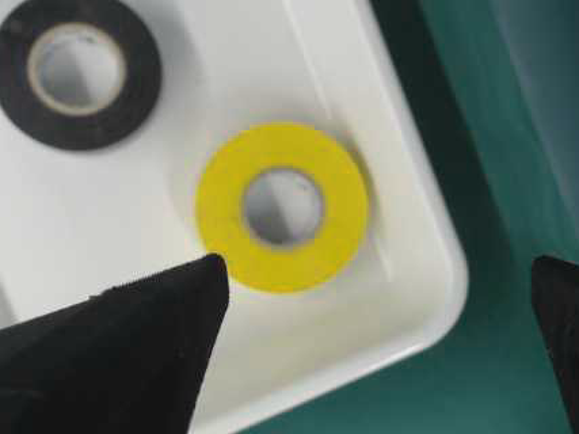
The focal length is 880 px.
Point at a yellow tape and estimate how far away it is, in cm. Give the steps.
Pixel: (263, 266)
Endpoints: (222, 147), (342, 267)
Size in the image = sqrt((342 - 222)^2 + (267 - 147)^2) = 170 px
Physical size ≈ 7.2 cm
Depth = focal length * physical size / size in the image = 880 * 7.2 / 170 = 37.3 cm
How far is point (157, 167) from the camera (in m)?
0.381
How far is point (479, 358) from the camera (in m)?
0.420
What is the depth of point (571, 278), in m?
0.140
